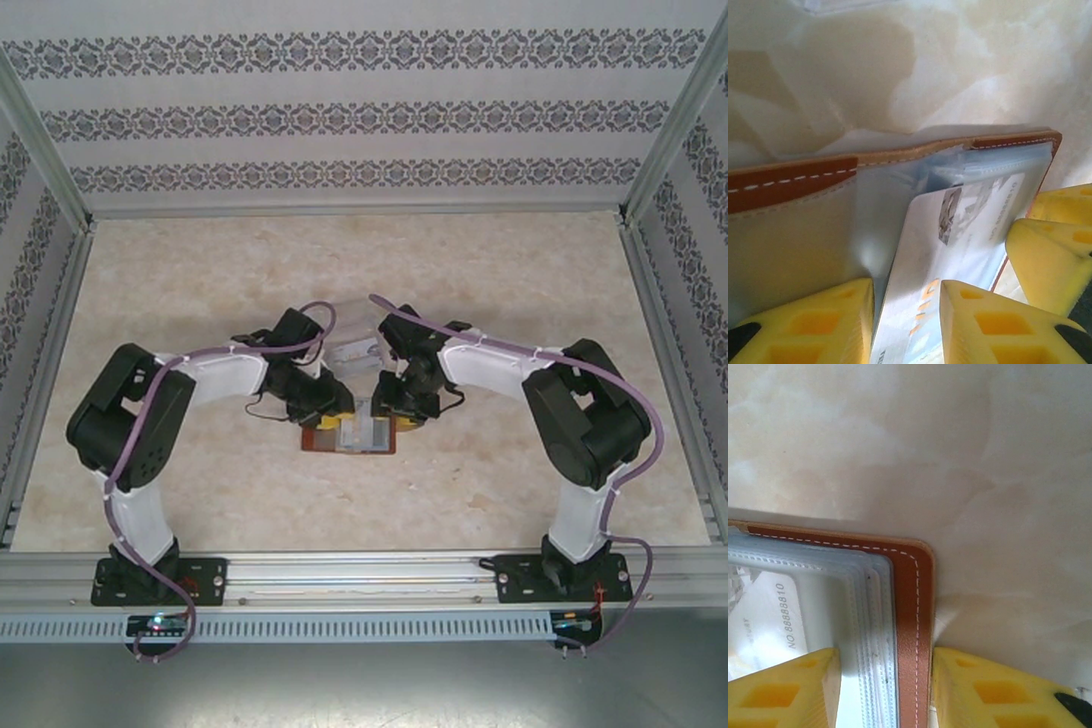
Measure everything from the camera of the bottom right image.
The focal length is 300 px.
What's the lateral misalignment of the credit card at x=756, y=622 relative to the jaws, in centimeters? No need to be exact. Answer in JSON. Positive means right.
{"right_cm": -4}
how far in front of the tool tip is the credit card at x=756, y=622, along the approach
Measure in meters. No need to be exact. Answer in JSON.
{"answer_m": 0.01}
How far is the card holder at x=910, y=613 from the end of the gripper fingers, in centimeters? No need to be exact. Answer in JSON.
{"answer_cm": 2}
